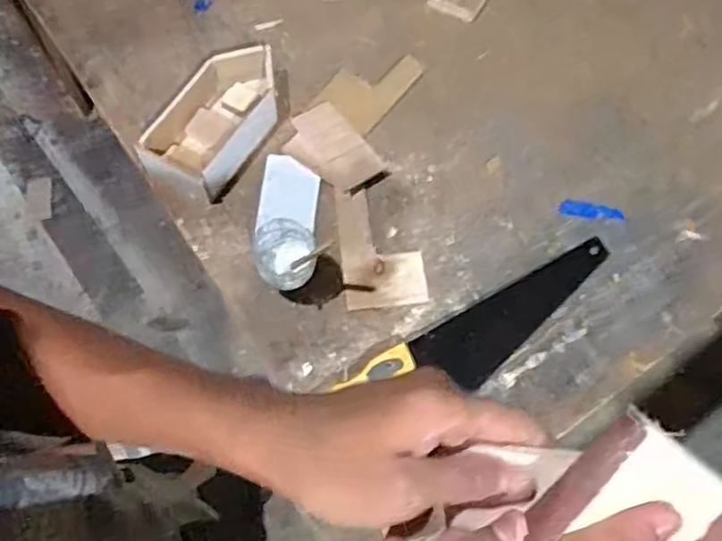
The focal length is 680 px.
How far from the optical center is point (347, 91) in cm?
87.8

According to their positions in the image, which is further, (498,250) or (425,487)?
(498,250)

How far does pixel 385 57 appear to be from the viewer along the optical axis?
0.888m

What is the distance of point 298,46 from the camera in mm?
911

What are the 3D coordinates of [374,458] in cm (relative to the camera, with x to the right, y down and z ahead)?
(0.6, 7.8, 28.1)

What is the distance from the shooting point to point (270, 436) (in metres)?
0.296

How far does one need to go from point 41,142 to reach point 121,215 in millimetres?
301

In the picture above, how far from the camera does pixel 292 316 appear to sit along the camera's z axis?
75.7 centimetres

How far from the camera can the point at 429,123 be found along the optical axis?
87.3 cm

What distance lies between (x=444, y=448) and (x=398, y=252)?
1.624 ft

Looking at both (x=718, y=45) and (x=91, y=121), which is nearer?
(x=718, y=45)

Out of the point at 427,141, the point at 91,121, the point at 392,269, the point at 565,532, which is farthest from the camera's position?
the point at 91,121

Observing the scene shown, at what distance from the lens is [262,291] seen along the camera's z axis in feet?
2.496

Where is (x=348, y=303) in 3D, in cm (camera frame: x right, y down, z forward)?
(-1.5, 3.7, 75.6)

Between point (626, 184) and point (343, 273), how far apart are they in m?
0.378

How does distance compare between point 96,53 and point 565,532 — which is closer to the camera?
point 565,532

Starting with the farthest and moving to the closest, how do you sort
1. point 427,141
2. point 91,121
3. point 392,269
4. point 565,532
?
point 91,121 > point 427,141 > point 392,269 > point 565,532

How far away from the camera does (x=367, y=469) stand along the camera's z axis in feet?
0.918

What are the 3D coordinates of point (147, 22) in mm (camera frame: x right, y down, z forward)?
(-294, -342, 932)

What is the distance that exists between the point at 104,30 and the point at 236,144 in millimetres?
316

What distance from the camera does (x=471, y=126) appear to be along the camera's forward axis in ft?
2.864

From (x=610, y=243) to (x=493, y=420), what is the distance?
55.5 cm

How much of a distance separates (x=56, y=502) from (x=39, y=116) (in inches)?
65.62
